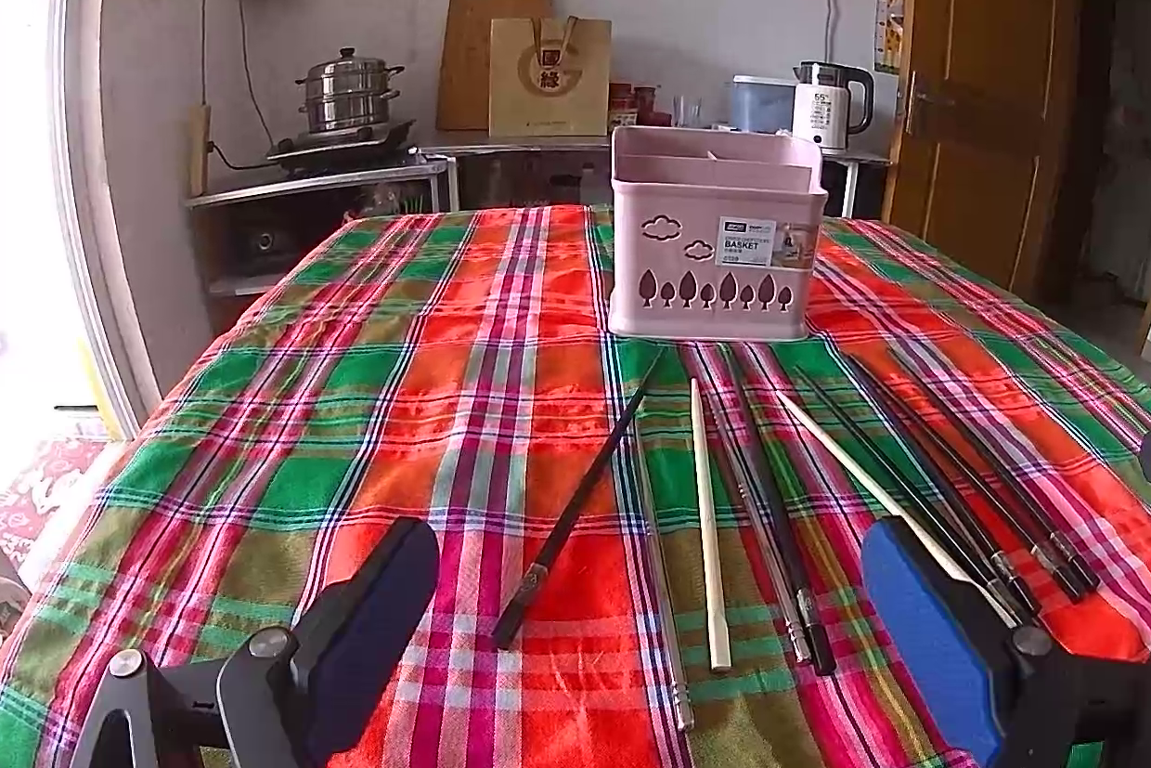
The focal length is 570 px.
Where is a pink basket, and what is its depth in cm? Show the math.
Location: (713, 214)
Edges: (615, 231), (816, 239)
Span in the image = √((816 - 615)² + (239 - 231)²) = 201 px
Real span ≈ 13.7 cm
Distance = focal length · real span / span in the image = 570 · 13.7 / 201 = 38.9 cm
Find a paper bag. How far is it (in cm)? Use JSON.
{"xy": [548, 67], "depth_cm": 128.6}
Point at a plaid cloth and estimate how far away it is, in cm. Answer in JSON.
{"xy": [439, 369], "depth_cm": 34.2}
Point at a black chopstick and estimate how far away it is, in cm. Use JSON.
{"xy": [558, 536], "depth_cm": 22.7}
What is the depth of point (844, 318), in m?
0.431
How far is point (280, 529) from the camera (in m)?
0.212
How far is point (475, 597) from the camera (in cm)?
19.6
